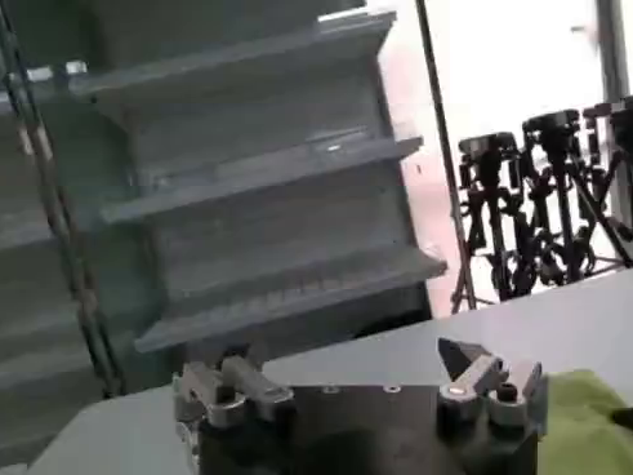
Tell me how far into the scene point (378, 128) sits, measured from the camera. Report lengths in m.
1.55 m
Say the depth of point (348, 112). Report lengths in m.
1.53 m
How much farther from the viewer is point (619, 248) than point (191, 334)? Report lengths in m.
0.27 m
